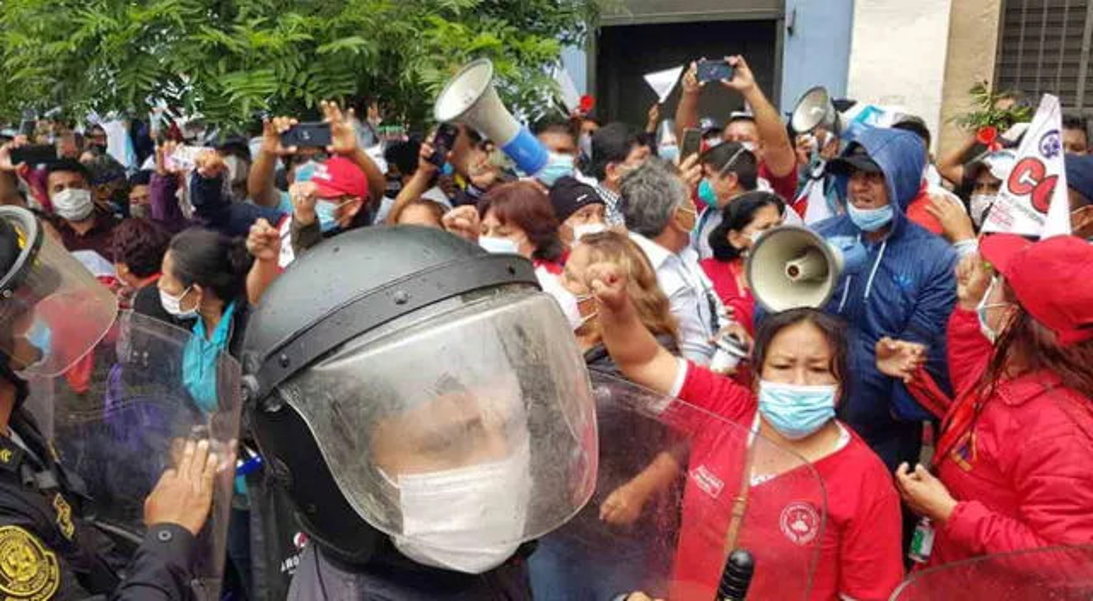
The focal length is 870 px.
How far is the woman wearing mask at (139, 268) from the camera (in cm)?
370.7
